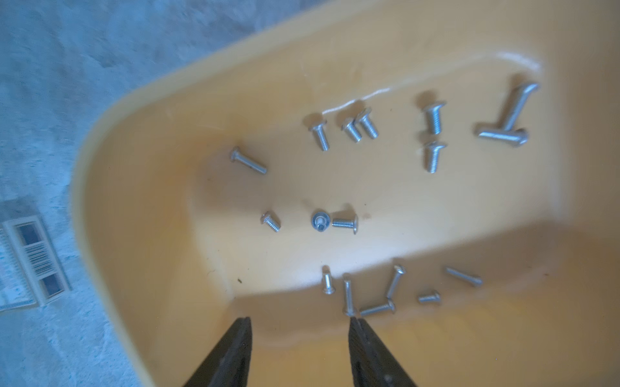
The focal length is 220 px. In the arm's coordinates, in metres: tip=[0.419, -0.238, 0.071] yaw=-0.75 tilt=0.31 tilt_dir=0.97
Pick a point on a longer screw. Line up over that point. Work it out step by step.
Longer screw: pixel (399, 270)
Where the gripper would land: (305, 270)
Offset right in the image ~ 0.060 m
Offset up in the image ~ 0.002 m
Image right, in the arm's axes = (cos(yaw), sin(yaw)) = (cos(-0.75), sin(-0.75)) = (0.732, -0.682)
Image up, in the arm's axes = (-sin(yaw), cos(yaw)) = (0.682, 0.732)
Move = offset right * image right + offset up * image up = 0.060 * (0.732, -0.682) + 0.002 * (0.682, 0.732) = (0.045, -0.039) m
Target = tip + move = (0.419, -0.238) + (0.045, -0.039) = (0.464, -0.277) m
Distance to move = sqrt(0.045**2 + (-0.039)**2) = 0.060 m
Lined up before the move (within 0.02 m)? 0.060 >= 0.02, so no
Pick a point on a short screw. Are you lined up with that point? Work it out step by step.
Short screw: pixel (433, 145)
Where the gripper would land: (305, 270)
Offset right in the image ~ 0.073 m
Offset up in the image ~ 0.074 m
Image right, in the arm's axes = (cos(yaw), sin(yaw)) = (cos(-0.75), sin(-0.75)) = (0.732, -0.682)
Image up, in the arm's axes = (-sin(yaw), cos(yaw)) = (0.682, 0.732)
Move = offset right * image right + offset up * image up = 0.073 * (0.732, -0.682) + 0.074 * (0.682, 0.732) = (0.104, 0.004) m
Target = tip + move = (0.419, -0.238) + (0.104, 0.004) = (0.523, -0.234) m
Distance to move = sqrt(0.104**2 + 0.004**2) = 0.104 m
Lined up (within 0.02 m)? 0.104 >= 0.02, so no
